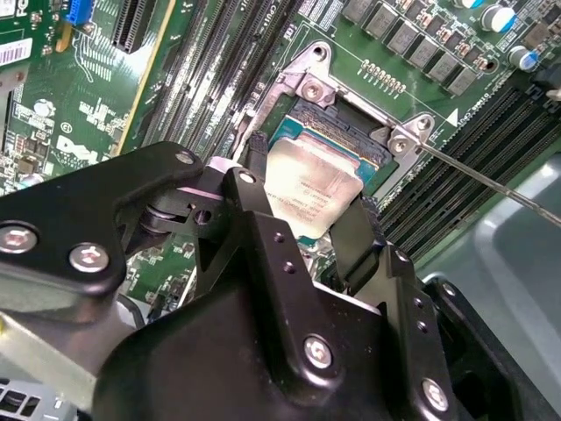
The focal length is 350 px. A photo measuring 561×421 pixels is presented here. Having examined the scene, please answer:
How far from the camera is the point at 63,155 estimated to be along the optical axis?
0.170 m

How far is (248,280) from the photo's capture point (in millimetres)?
78

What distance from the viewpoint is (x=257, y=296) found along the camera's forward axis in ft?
0.238

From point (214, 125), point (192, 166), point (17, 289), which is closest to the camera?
point (17, 289)

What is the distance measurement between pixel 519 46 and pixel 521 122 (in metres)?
0.032

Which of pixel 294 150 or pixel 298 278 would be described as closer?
pixel 298 278

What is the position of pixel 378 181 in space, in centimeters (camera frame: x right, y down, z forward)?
(4.9, -1.3, 17.0)

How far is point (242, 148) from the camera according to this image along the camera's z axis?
162 millimetres

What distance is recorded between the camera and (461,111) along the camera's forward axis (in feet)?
0.492

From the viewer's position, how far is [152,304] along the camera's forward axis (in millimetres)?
230

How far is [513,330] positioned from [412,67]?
117 mm

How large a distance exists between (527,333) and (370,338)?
101 millimetres

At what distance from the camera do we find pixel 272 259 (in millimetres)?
77

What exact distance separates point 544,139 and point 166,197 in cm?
16.0

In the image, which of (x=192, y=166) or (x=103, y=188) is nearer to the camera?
(x=103, y=188)

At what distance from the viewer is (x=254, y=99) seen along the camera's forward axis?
14.9cm

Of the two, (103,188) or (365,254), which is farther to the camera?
(365,254)

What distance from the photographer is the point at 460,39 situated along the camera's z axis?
0.133 meters

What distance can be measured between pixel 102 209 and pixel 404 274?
8.9cm

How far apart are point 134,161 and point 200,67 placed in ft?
0.222

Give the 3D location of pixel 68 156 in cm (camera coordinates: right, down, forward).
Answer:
(-10.3, -2.6, 17.0)

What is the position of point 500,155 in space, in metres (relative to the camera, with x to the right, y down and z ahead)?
(0.100, -0.024, 0.156)

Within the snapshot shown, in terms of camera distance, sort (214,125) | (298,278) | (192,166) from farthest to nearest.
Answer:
(214,125) → (192,166) → (298,278)
